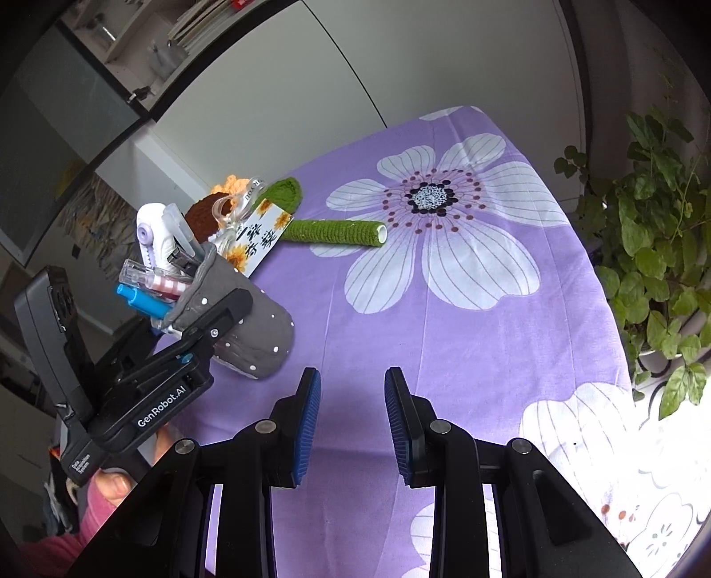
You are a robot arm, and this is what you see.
Q: I need to know if the point at column 322, row 258 is closer than 0.4 metres to the camera.
A: Yes.
Q: Who's closer to the camera, the point at column 264, row 133 or the point at column 505, row 189?
A: The point at column 505, row 189.
Q: Which is the far one, the point at column 340, row 374 or the point at column 293, row 434?
A: The point at column 340, row 374.
Q: how about the point at column 567, row 422, is it farther than 0.2 metres from the camera
A: No.
Q: Estimate how far from the lens the point at column 330, row 126 is.
A: 0.544 metres.
Q: how far away is the point at column 330, row 126 from the point at column 340, row 374
A: 0.587 metres.
